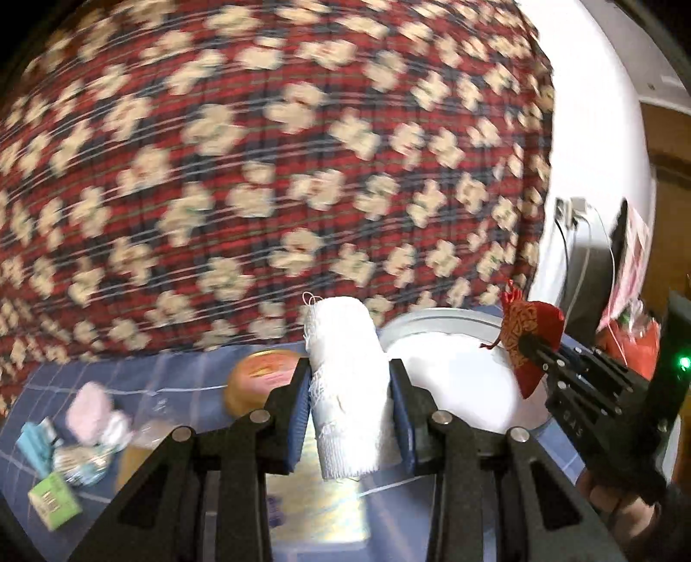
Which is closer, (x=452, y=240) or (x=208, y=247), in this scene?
(x=208, y=247)

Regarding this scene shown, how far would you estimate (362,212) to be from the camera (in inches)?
15.74

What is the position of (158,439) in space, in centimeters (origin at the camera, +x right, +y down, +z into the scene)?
(-21.3, 15.8, 21.0)

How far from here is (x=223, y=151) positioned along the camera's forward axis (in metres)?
0.275

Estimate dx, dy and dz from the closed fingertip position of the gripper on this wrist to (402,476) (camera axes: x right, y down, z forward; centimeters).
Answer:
(5.5, 14.6, 9.1)

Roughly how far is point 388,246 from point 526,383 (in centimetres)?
32.5

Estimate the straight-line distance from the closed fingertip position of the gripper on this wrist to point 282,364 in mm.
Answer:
202

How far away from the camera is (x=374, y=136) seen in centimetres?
34.9

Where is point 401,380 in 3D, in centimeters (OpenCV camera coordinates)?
(2.1, 3.3, 10.1)

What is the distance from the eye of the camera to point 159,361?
0.354 m

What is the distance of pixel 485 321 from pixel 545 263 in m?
0.472

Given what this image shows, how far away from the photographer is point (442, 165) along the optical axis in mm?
418

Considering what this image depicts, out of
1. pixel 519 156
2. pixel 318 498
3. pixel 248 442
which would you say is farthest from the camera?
pixel 519 156

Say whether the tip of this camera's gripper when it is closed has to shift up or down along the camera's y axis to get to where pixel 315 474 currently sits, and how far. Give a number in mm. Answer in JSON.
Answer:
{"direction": "down", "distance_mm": 102}

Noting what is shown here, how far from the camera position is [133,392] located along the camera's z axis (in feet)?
0.926

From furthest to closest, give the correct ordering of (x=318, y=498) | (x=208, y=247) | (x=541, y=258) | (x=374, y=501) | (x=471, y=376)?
(x=541, y=258), (x=471, y=376), (x=208, y=247), (x=374, y=501), (x=318, y=498)

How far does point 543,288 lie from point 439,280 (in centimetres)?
49.0

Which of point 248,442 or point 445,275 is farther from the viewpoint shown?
point 445,275

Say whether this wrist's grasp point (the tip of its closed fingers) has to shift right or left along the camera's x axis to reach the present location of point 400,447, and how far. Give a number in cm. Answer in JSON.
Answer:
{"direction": "right", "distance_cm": 1.9}

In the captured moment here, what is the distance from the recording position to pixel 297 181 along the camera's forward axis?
13.26 inches

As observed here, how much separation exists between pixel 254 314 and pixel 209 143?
266mm

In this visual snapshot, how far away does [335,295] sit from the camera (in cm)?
45.1

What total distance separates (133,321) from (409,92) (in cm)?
58.1

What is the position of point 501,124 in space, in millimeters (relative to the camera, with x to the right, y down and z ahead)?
(320, -363, 398)

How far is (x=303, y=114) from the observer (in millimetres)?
292

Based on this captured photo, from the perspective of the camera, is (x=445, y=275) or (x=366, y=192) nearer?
(x=366, y=192)

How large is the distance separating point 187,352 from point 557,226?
1.009 m
